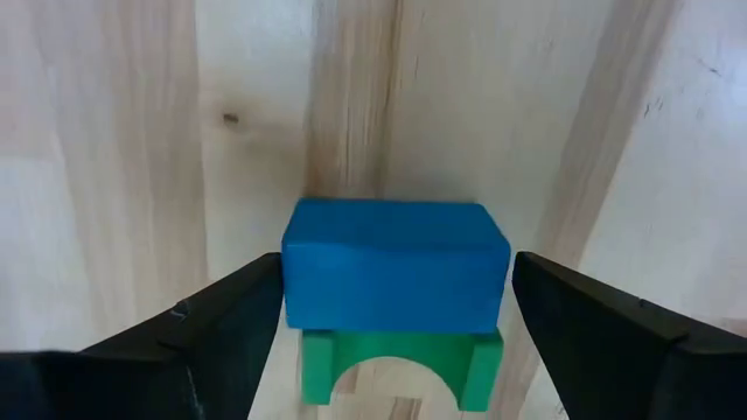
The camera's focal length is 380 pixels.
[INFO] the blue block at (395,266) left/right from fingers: left: 0.4 centimetres
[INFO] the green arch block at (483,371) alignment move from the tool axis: right: 2.3 centimetres, down: 3.1 centimetres
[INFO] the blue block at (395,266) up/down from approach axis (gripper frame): up: 0.7 centimetres
